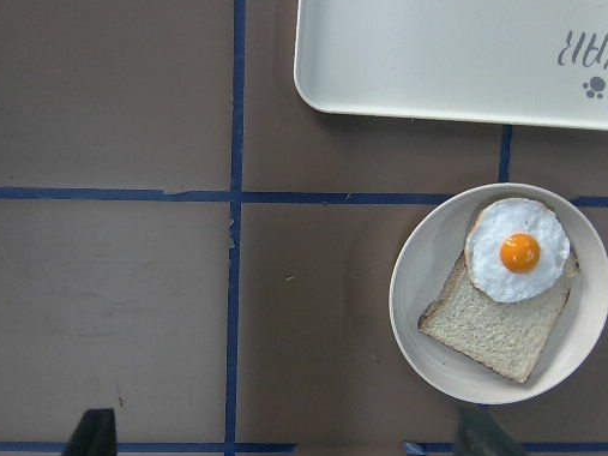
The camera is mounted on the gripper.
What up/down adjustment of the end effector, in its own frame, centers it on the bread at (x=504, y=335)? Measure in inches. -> down by 3.2 in
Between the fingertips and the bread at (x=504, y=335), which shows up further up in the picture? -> the bread at (x=504, y=335)
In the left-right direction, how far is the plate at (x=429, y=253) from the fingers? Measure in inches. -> right by 6.2 in
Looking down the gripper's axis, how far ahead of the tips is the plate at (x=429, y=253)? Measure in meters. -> 0.342 m
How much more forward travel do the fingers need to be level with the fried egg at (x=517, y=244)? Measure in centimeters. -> 31.9 cm
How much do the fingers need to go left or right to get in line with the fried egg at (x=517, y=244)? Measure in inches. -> right by 8.8 in
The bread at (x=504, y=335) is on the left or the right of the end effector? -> right
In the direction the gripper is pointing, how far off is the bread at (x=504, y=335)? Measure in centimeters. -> 33.2 cm
